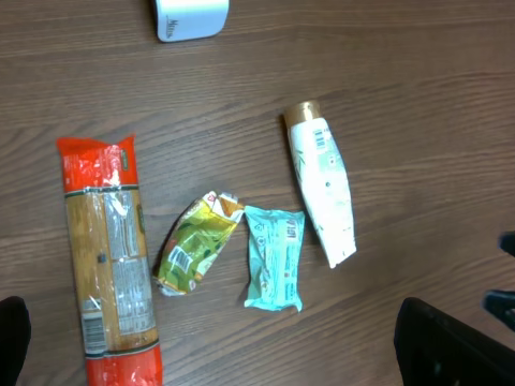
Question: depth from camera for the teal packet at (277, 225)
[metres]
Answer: It's about 0.443m away.

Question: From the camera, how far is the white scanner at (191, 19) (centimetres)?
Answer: The white scanner at (191, 19) sits about 42.4cm away.

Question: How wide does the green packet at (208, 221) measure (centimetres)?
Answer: I'd put it at 6.0cm.

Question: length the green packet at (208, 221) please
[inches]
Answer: Roughly 5.3in.

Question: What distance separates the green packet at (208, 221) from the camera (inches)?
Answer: Maybe 16.2in.

